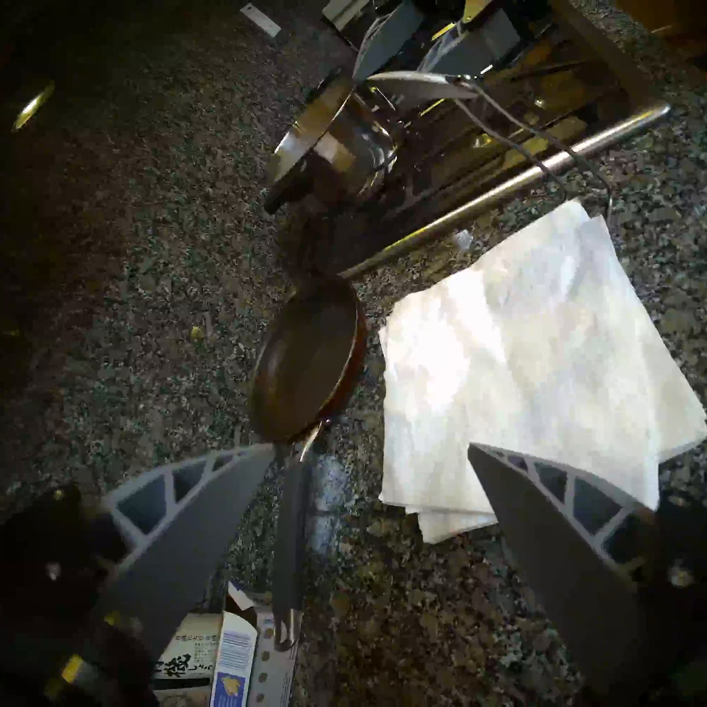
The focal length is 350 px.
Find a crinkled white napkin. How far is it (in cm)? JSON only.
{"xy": [520, 355], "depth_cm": 20.3}
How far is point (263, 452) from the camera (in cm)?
10.9
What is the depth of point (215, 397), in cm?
47.5
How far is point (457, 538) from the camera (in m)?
0.232
